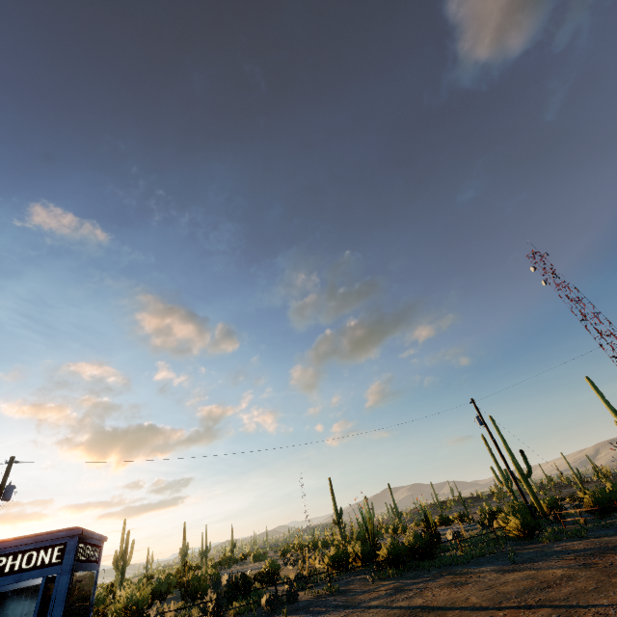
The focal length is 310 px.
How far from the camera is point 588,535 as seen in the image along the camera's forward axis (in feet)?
51.3

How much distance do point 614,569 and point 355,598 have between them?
30.2ft

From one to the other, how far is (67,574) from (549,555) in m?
18.0

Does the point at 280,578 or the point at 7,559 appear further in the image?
the point at 280,578

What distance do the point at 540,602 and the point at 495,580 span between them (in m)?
4.05

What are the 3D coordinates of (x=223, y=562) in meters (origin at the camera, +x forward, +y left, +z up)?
(76.94, 21.28, -63.35)

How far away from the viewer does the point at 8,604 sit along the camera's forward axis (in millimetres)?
3031

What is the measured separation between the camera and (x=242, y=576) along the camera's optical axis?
17359 mm

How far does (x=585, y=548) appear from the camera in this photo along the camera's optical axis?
13.0 m

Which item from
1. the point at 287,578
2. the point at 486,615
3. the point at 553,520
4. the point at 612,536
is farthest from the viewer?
the point at 553,520

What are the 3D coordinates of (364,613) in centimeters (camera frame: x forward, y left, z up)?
(1020, -187, -1009)

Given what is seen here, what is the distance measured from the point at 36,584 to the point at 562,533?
25231 mm

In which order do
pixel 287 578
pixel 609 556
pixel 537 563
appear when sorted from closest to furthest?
pixel 609 556 < pixel 537 563 < pixel 287 578

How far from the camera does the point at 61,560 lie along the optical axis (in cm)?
265

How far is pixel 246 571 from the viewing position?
4509cm

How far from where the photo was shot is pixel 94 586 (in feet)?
10.5

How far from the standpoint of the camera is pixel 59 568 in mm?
2611

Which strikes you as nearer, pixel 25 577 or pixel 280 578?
pixel 25 577

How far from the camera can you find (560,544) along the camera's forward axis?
14953mm

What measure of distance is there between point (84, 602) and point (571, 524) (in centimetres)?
2895

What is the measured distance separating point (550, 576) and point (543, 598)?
2844 mm

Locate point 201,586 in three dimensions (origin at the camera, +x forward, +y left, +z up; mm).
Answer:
(21750, 7511, -19609)

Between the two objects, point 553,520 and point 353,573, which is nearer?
point 353,573
